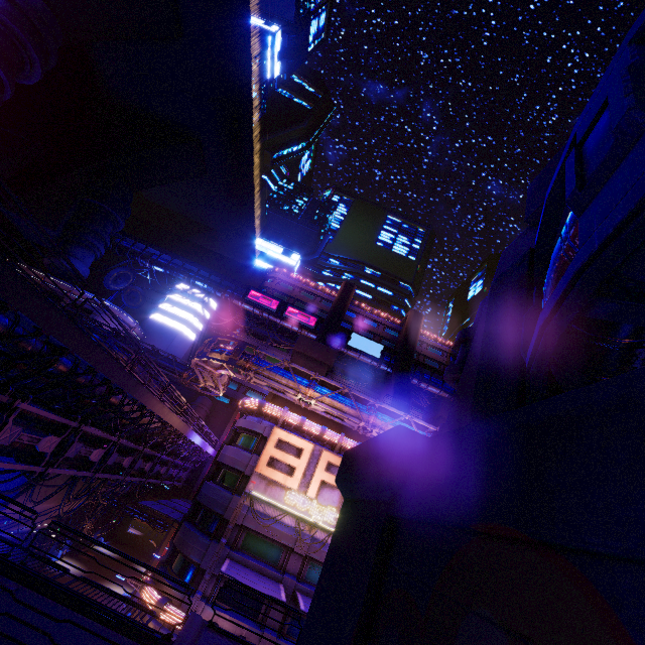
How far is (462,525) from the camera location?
2.97 m

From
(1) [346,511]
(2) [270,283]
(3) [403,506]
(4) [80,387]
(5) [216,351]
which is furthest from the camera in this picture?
(2) [270,283]

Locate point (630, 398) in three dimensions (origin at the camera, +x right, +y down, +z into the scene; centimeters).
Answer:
(185, 46, 194)

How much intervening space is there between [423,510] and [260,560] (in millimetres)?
24313

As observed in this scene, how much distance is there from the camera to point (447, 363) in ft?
222

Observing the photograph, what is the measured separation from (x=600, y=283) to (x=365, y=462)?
473 cm

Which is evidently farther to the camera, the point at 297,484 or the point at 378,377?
the point at 378,377

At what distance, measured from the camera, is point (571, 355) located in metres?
3.91

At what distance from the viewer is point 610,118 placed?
2318 millimetres

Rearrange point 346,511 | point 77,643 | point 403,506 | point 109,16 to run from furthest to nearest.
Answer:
point 109,16, point 77,643, point 346,511, point 403,506

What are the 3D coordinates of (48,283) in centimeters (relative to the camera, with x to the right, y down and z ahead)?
(-4200, -596, 4950)

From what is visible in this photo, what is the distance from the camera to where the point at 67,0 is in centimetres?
4062

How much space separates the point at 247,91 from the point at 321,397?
214 feet

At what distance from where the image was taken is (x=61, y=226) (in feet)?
165

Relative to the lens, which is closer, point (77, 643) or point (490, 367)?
point (490, 367)

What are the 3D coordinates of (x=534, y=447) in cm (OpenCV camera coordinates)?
(165, 98, 251)

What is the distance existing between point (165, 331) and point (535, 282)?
203 feet

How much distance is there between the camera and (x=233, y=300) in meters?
61.1

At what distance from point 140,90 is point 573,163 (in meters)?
79.4

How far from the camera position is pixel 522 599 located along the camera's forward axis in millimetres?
2236

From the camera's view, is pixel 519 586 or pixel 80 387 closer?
pixel 519 586

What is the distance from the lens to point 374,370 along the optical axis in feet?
212

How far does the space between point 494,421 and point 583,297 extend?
54.7 inches
